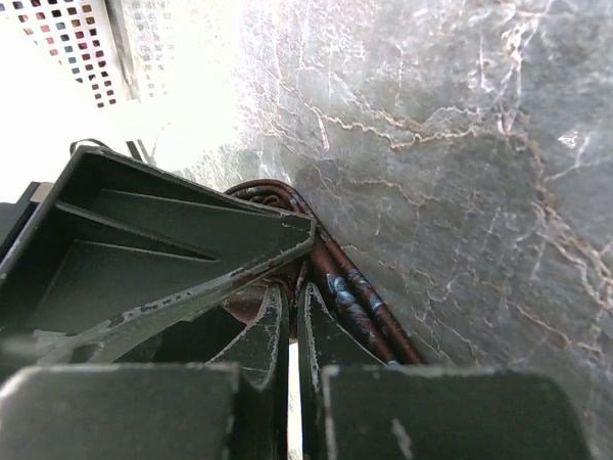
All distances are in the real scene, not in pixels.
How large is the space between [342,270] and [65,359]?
8.4 cm

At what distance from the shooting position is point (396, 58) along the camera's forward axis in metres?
0.091

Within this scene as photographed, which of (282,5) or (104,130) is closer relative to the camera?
(282,5)

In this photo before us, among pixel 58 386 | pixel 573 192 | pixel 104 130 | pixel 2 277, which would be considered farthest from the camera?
pixel 104 130

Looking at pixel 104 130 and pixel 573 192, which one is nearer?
pixel 573 192

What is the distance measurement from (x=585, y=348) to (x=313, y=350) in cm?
5.2

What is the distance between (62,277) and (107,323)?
27mm

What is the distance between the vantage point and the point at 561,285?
0.240 ft

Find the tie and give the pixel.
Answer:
(358, 297)

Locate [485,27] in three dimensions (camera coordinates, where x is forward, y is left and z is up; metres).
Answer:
(0.071, -0.032, 0.036)

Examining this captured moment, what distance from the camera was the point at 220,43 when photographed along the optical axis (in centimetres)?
17.7

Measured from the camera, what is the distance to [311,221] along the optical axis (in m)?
0.140

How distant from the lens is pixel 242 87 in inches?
6.74

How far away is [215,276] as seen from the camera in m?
0.121

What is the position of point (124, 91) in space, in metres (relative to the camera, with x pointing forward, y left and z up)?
(0.443, 0.203, 0.154)

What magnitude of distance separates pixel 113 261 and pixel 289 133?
0.243ft

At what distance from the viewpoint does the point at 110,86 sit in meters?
0.430

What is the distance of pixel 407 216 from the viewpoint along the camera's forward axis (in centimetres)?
10.5
